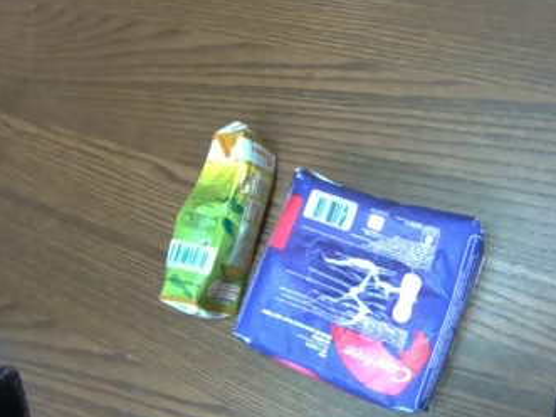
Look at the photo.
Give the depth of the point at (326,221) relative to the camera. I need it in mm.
about 348 millimeters

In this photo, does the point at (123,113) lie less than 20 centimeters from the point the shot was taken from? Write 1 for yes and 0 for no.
0

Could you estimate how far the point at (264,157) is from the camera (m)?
about 0.408 meters

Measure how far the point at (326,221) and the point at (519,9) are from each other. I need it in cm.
about 21.9 centimeters

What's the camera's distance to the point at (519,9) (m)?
about 0.394 meters

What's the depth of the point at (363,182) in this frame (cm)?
about 40.7 centimeters

